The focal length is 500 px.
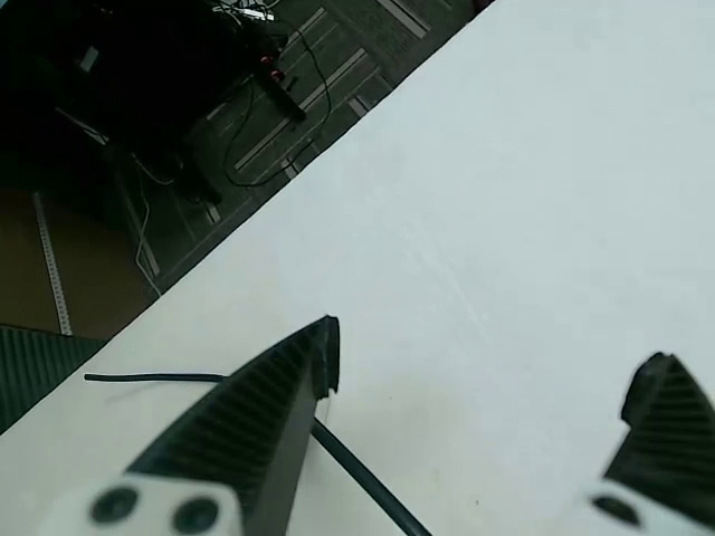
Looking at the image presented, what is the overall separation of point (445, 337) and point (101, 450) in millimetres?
268

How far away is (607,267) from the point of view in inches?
9.96

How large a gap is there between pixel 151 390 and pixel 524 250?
272 mm

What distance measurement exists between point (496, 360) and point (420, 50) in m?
1.209

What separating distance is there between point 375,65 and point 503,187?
1.182 m

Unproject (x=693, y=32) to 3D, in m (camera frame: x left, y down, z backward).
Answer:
(-0.173, -0.125, -0.267)

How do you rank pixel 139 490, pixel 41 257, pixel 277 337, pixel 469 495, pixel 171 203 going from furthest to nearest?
pixel 171 203, pixel 41 257, pixel 277 337, pixel 469 495, pixel 139 490

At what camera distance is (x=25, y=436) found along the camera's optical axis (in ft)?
1.328

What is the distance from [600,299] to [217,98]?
1.502 m

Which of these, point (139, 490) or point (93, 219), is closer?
point (139, 490)

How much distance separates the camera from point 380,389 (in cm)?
28.6

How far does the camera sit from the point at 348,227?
0.327 m

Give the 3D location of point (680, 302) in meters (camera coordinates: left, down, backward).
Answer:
(-0.145, 0.016, -0.235)

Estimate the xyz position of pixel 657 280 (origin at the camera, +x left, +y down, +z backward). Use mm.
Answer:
(-138, 6, -242)

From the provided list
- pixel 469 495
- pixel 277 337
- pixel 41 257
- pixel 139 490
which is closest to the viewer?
pixel 139 490

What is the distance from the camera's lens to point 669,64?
10.54 inches

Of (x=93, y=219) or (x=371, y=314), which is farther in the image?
(x=93, y=219)

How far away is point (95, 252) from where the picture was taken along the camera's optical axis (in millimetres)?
1422

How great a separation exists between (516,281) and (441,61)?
0.159m

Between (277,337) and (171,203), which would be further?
(171,203)

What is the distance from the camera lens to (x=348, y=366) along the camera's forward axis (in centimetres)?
29.9

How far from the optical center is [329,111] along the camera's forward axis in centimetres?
139.2

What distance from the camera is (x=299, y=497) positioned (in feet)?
0.948
